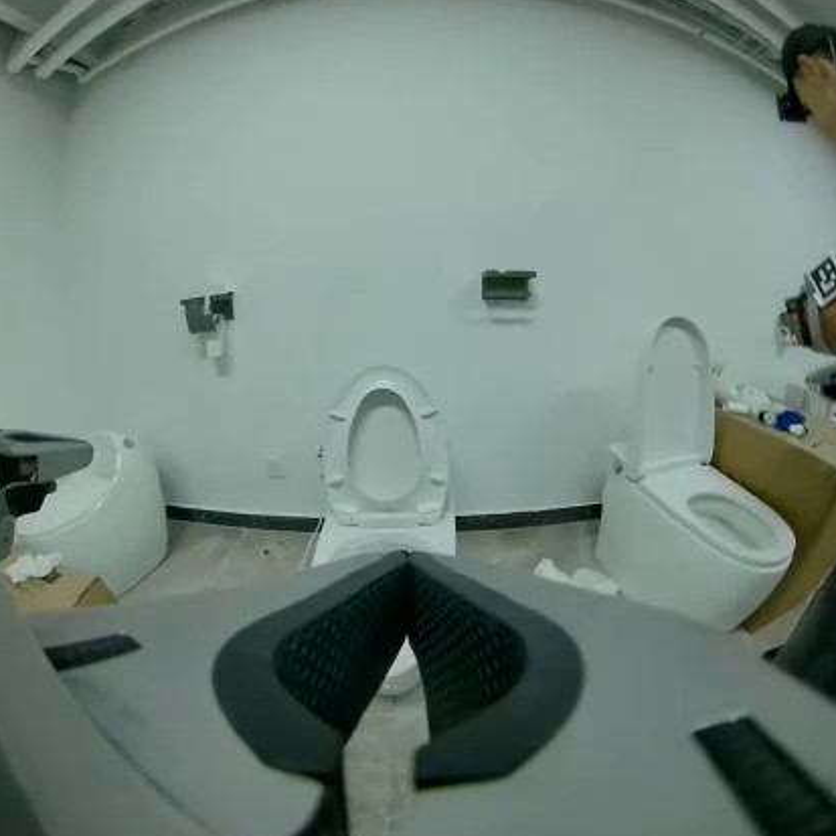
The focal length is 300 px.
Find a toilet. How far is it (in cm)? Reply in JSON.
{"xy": [385, 456], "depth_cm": 87.5}
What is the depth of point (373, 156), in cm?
90.2
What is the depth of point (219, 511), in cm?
130.5
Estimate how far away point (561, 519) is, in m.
1.298
